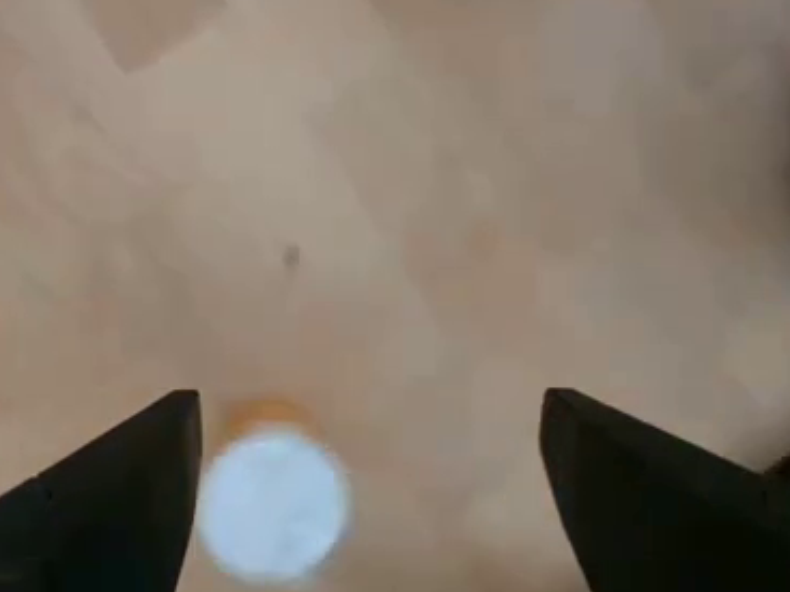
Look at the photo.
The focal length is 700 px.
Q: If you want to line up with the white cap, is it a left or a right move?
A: Left
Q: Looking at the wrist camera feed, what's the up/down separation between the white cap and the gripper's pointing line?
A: Down: 74 mm
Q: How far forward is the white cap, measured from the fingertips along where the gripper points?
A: Approx. 80 mm
